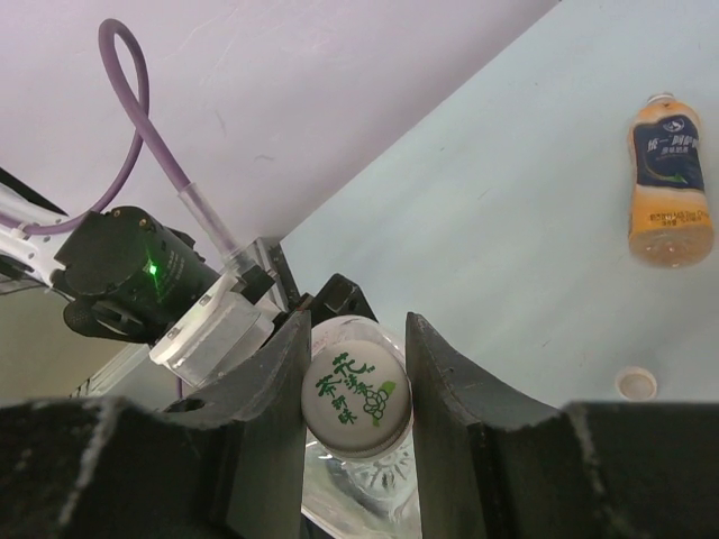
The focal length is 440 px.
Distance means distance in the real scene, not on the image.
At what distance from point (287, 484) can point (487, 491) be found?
0.173 feet

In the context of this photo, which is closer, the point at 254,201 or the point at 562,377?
the point at 562,377

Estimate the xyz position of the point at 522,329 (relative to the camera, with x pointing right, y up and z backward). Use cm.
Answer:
(17.3, -6.3, -47.9)

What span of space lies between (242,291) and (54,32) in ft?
1.974

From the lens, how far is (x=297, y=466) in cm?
10.7

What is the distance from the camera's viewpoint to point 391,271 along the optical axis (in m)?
0.634

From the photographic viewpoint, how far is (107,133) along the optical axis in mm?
676

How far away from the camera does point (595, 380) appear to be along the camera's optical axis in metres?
0.412

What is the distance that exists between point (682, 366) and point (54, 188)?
2.843 feet

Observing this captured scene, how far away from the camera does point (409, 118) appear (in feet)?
2.753

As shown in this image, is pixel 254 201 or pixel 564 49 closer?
pixel 564 49

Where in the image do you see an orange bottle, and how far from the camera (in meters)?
(671,180), 0.410 meters

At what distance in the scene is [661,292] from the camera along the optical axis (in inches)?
16.54

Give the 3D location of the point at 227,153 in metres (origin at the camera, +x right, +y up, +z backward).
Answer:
(-0.238, 0.206, -0.761)

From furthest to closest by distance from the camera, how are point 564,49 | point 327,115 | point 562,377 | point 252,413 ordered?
1. point 327,115
2. point 564,49
3. point 562,377
4. point 252,413

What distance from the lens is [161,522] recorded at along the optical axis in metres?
0.047

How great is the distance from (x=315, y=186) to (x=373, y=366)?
2.540 feet

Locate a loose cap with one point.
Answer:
(636, 384)

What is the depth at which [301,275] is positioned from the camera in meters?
0.746
